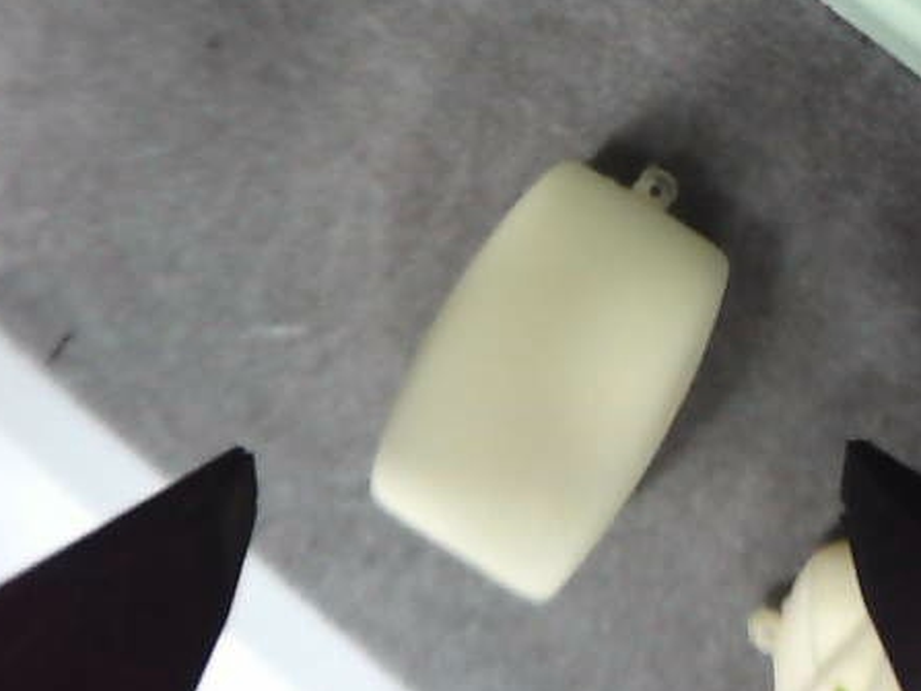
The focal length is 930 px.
(1) How big is the sideways gap from the hand to the twisted bun seen at (825, 669), and which way in centimeters? Just the number. Positive means right.
Solution: 4.1
(2) Tell me how far the end effector's fingertips are from the plain bun seen at (553, 382). I need it in centimeters. Just the number.
Solution: 1.2
(3) Can you tell how far the twisted bun seen at (825, 669) is from the camera in centimeters? Just the number.
Solution: 14.2
(4) Up or down from the gripper's aim in the wrist cam: how far to the twisted bun seen at (825, 669) in centimeters? Just the number. Positive means down.
Solution: 3.8
